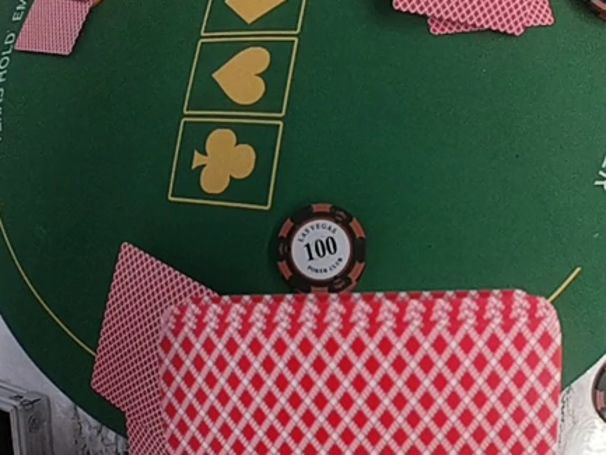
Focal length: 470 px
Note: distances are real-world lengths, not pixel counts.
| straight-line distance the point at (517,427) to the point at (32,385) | 11 inches |
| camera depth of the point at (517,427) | 2 inches |
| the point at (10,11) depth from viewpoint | 11 inches |
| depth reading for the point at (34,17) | 11 inches |
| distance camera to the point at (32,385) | 10 inches |
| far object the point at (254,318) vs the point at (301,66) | the point at (301,66) |
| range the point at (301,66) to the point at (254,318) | 7 inches |
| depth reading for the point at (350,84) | 9 inches |
